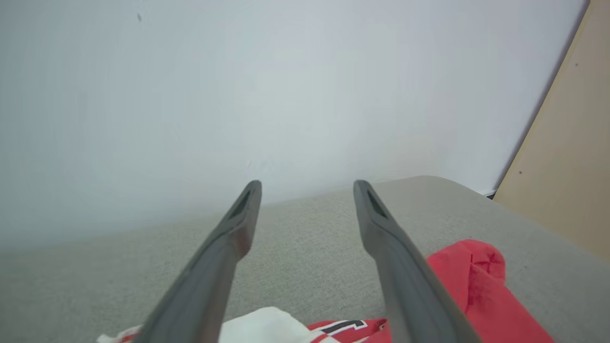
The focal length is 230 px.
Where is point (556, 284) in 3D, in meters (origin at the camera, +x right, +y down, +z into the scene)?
(0.327, 0.154, 0.277)

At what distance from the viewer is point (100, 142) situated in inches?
13.20

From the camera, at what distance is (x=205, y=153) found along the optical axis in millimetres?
415

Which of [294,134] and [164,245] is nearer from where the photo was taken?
[164,245]

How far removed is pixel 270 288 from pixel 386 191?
33.4 centimetres

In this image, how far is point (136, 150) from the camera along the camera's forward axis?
0.362 meters

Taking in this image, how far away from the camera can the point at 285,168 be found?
50.8cm

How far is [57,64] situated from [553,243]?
0.797 meters

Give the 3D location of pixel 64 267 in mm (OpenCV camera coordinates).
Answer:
(-221, 96, 204)

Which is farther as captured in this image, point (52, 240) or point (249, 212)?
point (52, 240)

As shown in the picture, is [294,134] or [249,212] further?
[294,134]

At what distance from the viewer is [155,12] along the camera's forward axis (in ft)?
1.024

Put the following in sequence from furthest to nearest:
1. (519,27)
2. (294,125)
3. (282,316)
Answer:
(519,27)
(294,125)
(282,316)

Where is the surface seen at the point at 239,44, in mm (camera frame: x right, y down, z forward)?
(-103, -196, 378)

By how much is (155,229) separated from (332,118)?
38.4 cm

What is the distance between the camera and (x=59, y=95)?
29.4 centimetres

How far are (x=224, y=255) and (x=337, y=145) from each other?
0.495m

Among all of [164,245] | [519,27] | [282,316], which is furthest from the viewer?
[519,27]

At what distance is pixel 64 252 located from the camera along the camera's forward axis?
0.222 m

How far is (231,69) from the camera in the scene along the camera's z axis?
386 millimetres

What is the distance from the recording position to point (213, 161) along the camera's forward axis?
0.428 metres

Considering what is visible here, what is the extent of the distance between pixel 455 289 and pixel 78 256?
0.358 meters

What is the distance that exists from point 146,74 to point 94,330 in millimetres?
317
